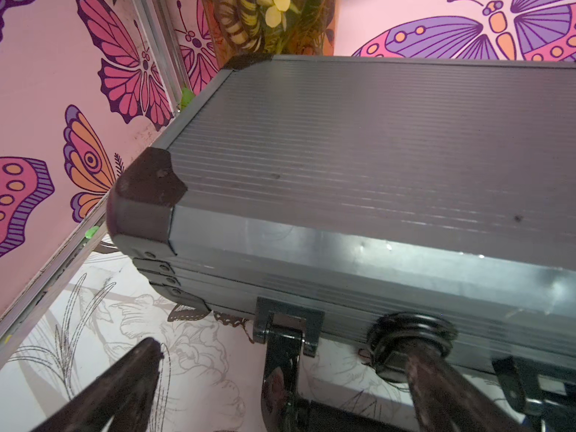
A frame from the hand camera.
Q1. Check whether the point at (345,351) lies at a greater depth than the point at (405,324).
A1. Yes

Q2. please estimate depth for the point at (541,33)
In inches, please.
A2. 12.2 inches

Q3. Range to the point at (504,385), in inches?
A3. 4.8 inches

